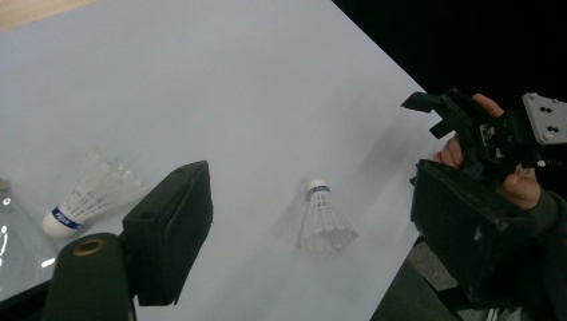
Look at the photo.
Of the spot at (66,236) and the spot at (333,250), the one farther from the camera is the spot at (333,250).
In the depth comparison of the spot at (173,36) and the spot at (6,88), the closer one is the spot at (6,88).
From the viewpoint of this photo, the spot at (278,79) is 15.9 inches away.
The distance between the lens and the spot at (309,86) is 16.5 inches.
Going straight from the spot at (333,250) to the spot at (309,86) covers 9.0 inches.
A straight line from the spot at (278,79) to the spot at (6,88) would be 11.7 inches long.
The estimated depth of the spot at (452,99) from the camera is 13.4 inches.
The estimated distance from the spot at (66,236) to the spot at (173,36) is 10.3 inches.
